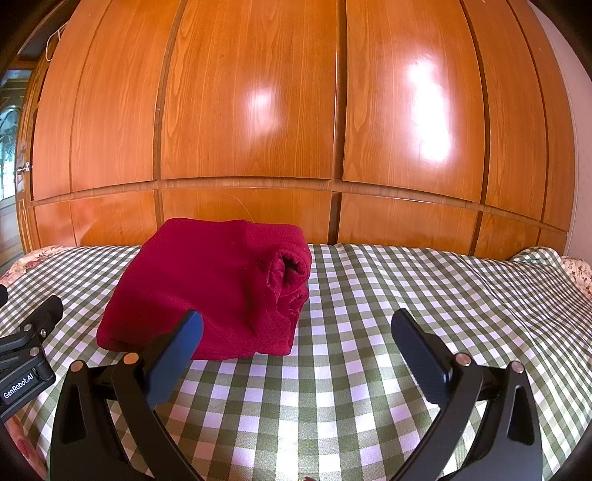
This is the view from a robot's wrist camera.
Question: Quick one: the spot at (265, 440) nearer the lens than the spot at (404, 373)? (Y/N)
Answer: Y

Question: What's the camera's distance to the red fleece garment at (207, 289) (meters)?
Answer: around 0.196 m

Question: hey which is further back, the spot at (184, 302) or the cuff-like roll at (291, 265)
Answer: the cuff-like roll at (291, 265)

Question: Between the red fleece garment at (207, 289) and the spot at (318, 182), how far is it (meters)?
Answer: around 0.300 m

